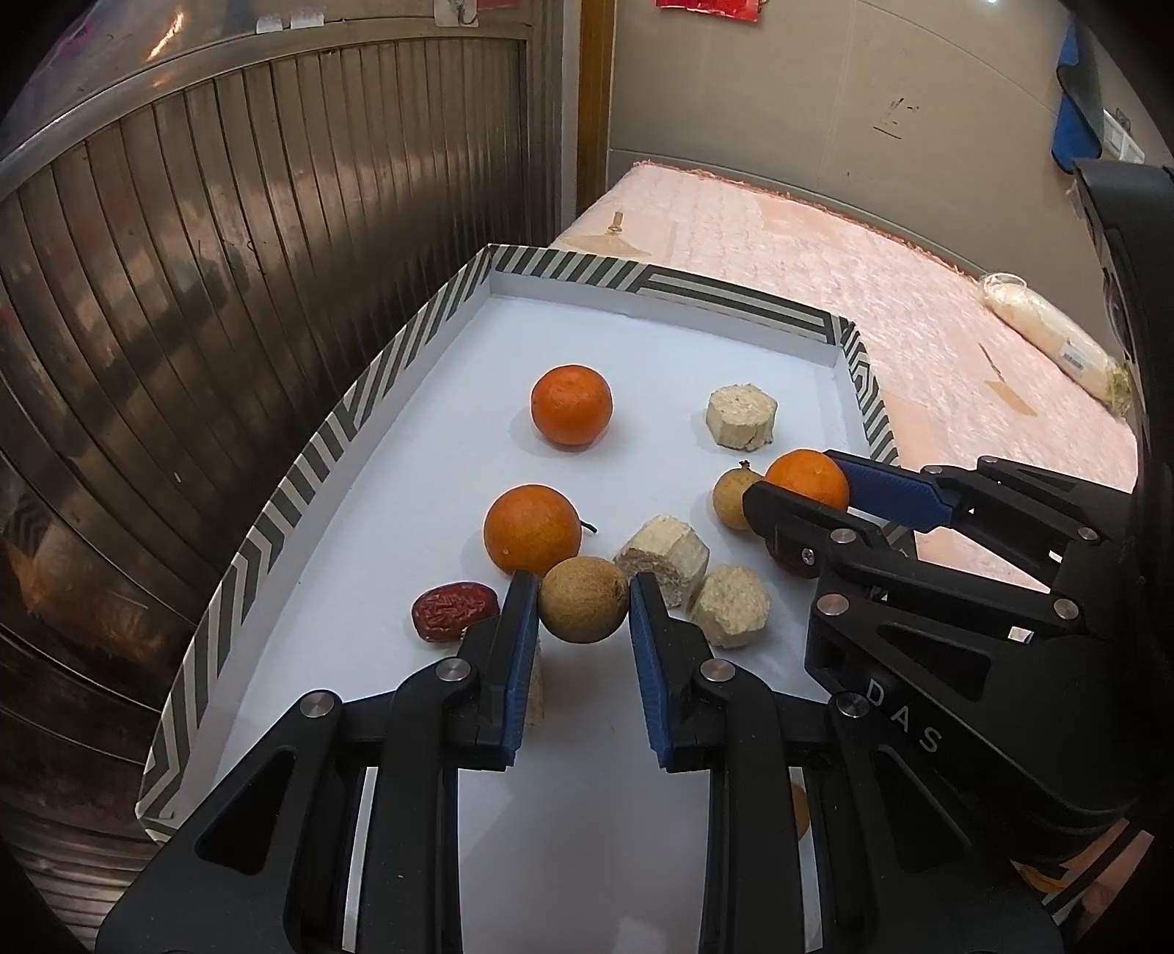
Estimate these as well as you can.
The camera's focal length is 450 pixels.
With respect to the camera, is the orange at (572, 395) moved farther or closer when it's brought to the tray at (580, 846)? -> Closer
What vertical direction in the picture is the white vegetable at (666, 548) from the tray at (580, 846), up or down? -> Up
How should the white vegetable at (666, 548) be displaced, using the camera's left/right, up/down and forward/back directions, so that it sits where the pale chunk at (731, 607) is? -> 2.2cm right, 2.0cm down, 0.0cm forward
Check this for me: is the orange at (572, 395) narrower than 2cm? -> No
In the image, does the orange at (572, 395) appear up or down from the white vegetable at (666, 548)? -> Up
